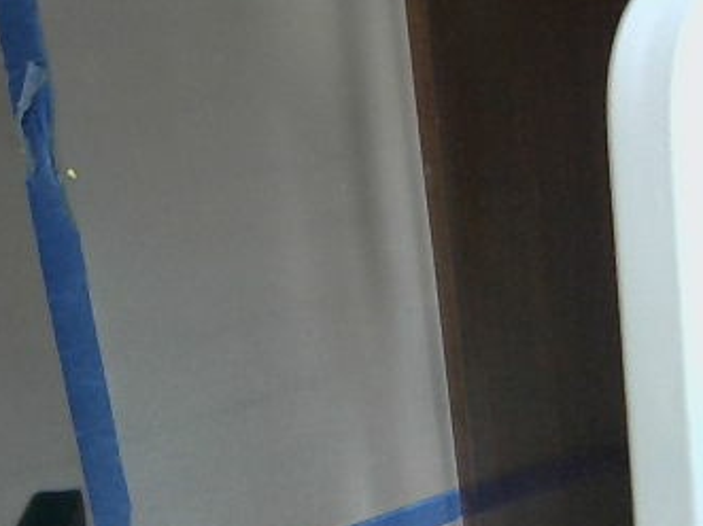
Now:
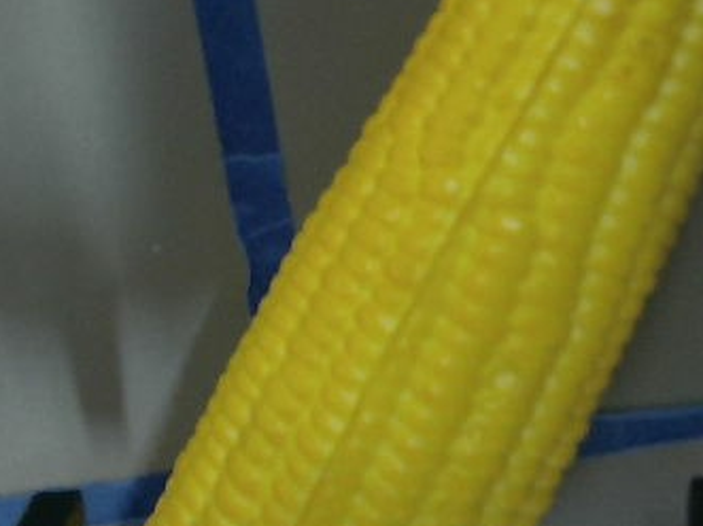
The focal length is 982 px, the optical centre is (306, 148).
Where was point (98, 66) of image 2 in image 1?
out of view
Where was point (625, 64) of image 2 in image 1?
out of view
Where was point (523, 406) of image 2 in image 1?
out of view
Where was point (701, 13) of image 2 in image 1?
out of view
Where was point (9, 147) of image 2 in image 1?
out of view
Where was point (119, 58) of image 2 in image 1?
out of view
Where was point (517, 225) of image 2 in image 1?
out of view
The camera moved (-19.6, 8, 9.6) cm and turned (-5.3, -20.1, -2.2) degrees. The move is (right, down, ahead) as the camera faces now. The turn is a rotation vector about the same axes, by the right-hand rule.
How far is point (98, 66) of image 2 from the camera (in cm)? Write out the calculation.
Same point in image 1: out of view, so can't triangulate
Estimated depth ≈ 16.6 cm
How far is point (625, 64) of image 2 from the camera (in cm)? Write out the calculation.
Same point in image 1: out of view, so can't triangulate
Estimated depth ≈ 12.8 cm
